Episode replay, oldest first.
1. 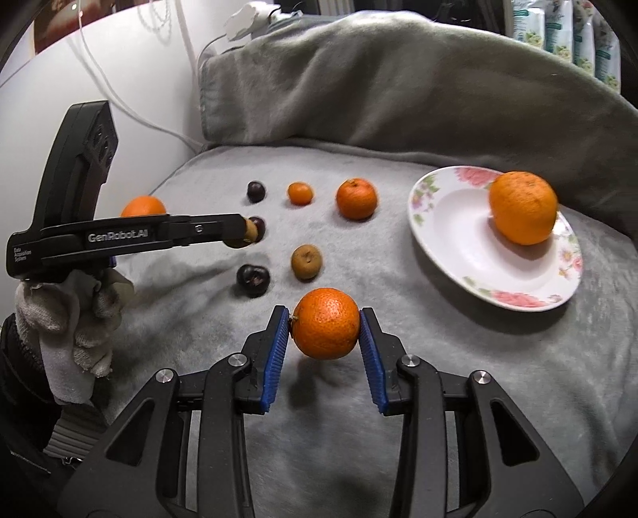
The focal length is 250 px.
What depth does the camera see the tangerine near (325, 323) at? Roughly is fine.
It's roughly 11 cm from the lens.
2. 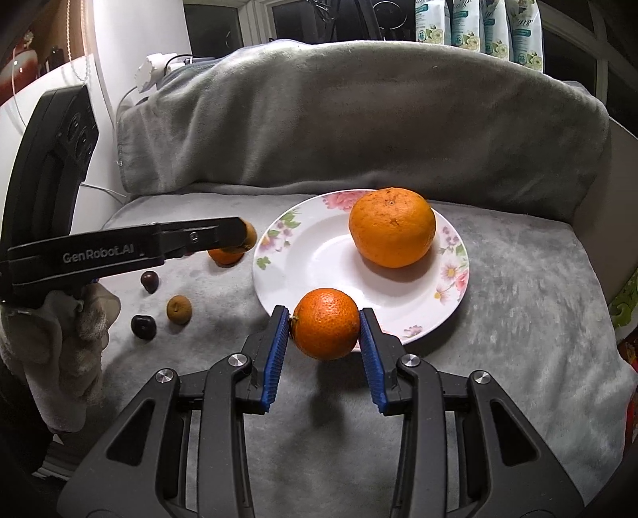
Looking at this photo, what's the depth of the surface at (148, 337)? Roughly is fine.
18 cm, roughly.
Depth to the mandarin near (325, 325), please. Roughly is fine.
I'd estimate 11 cm.
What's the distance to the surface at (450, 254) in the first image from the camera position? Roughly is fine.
18 cm or so.
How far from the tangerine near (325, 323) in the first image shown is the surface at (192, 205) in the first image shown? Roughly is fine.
Roughly 29 cm.
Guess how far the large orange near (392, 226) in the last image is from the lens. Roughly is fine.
The camera is 18 cm from the large orange near (392, 226) in the last image.
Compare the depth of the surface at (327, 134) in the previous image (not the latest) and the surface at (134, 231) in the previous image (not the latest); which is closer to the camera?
That would be the surface at (134, 231) in the previous image (not the latest).
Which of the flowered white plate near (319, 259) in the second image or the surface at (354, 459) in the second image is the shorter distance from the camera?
The surface at (354, 459) in the second image sits closer.
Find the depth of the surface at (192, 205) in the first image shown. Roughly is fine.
31 cm, roughly.
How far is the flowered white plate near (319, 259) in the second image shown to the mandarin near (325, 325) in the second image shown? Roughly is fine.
13 cm or so.
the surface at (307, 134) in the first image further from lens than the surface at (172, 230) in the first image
yes
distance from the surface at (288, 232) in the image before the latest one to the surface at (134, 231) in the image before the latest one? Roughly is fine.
About 16 cm apart.
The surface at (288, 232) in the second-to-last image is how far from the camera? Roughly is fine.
The depth is 24 cm.
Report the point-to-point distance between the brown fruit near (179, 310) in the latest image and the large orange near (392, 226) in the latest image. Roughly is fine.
19 cm
